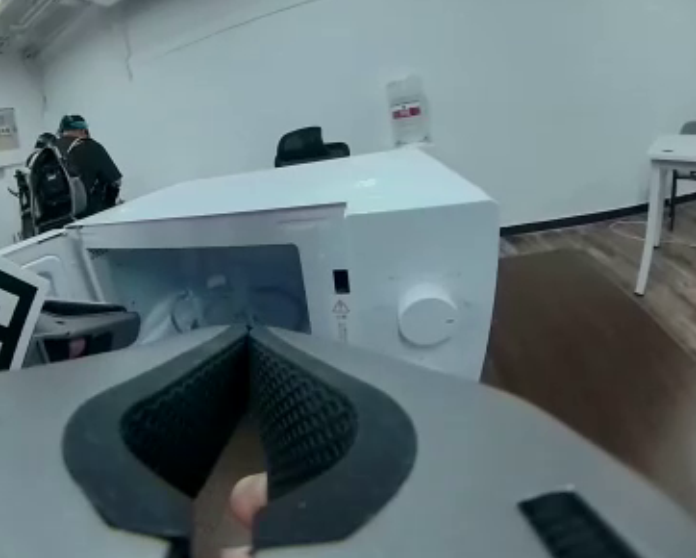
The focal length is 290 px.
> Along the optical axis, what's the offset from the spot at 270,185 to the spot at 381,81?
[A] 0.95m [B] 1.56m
B
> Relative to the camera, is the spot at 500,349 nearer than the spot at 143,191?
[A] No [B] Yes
B
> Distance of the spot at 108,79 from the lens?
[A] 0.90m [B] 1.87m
B
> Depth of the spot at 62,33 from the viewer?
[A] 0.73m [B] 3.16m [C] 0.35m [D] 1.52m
D
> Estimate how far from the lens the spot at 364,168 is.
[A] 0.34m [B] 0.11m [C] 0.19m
A
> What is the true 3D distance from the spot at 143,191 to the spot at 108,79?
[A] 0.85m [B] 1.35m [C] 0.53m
B
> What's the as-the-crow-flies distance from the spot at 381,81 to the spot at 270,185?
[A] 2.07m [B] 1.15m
A
